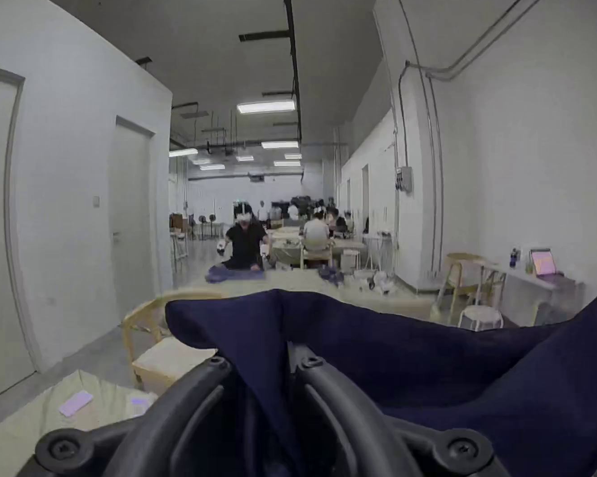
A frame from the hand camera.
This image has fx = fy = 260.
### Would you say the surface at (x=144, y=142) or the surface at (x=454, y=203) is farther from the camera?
surface at (x=454, y=203)

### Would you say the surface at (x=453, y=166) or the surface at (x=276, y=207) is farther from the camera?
surface at (x=276, y=207)

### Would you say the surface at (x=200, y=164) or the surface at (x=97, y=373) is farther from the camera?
surface at (x=200, y=164)

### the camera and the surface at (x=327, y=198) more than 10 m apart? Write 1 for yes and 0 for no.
0

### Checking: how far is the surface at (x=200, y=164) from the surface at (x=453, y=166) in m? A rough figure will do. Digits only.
7.1

